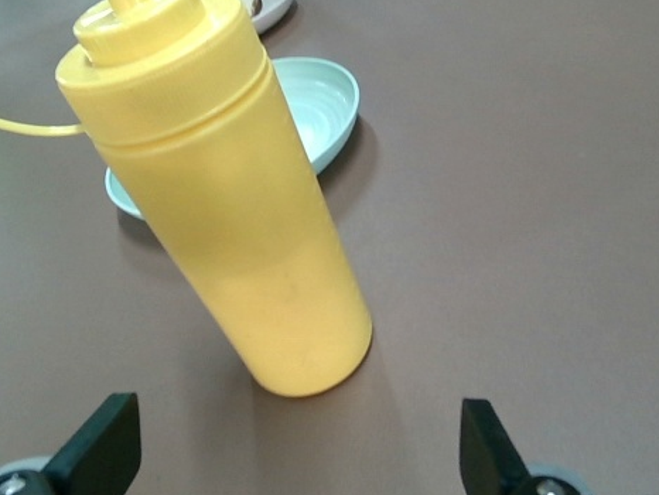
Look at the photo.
What horizontal-and-vertical displacement aligns the gripper with the yellow mustard bottle @ <166, 78>? No need to be exact. Reply in plain English. 1 inch left and 4 inches up should do it.
Tell me how far into the scene the yellow mustard bottle @ <166, 78> sits, measured from the camera. No need to be exact. Reply in plain English. That's 6 inches.
